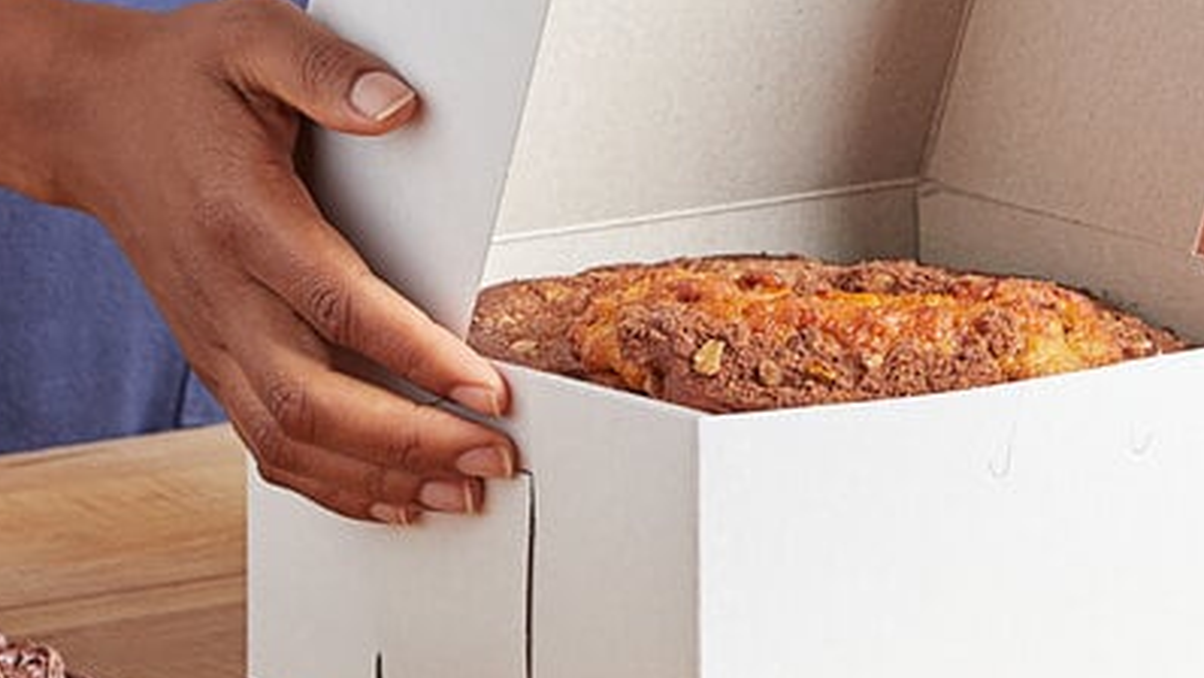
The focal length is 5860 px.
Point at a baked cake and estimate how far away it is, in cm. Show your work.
Location: (803, 331)
Endpoints: (476, 325), (1178, 343)
Size in the image = sqrt((1178 - 476)^2 + (343 - 325)^2) = 702 px
Actual size: about 17.4 cm
Distance from the camera = focal length * actual size / size in the image = 5860 * 17.4 / 702 = 145.2 cm
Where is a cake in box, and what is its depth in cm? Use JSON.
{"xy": [839, 74], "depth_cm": 157.0}
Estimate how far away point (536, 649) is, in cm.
143.2
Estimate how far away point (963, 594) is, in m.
1.414
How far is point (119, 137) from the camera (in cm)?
146.3
